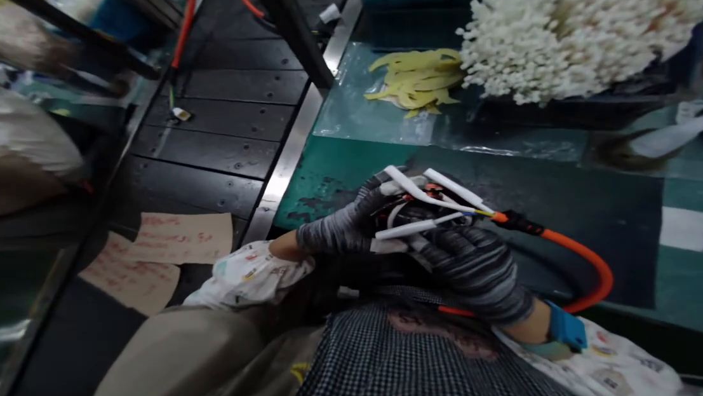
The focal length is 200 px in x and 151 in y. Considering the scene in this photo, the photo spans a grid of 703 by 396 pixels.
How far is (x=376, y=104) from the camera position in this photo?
1.162 feet

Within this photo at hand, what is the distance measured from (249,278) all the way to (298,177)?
0.713 ft

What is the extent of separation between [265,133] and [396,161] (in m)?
0.27

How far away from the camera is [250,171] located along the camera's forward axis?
0.39m

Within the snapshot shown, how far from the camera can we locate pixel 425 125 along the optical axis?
32.1 cm

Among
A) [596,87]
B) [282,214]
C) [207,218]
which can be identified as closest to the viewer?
[596,87]

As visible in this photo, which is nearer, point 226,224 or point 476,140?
point 476,140

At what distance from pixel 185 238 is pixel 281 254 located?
306 mm

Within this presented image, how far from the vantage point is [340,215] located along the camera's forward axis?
0.22 m

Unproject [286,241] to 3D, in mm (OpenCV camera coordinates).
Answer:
(-76, 68, 236)

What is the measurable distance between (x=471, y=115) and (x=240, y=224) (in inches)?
17.95

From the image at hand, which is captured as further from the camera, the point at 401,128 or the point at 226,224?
the point at 226,224

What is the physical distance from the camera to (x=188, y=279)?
0.40m

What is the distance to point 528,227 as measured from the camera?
16.7 cm

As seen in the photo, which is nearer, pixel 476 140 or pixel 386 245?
pixel 386 245

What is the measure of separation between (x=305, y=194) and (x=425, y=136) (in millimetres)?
233

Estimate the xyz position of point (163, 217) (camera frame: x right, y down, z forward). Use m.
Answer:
(-0.402, 0.057, 0.439)

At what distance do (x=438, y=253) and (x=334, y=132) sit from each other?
0.993 feet

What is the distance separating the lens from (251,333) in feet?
0.70

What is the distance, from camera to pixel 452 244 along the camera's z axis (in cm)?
17.7

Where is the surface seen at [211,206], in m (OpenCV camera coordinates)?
(-0.278, 0.024, 0.408)

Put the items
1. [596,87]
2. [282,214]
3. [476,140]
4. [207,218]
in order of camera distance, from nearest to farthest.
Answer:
[596,87], [476,140], [282,214], [207,218]

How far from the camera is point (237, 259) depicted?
25.3 centimetres
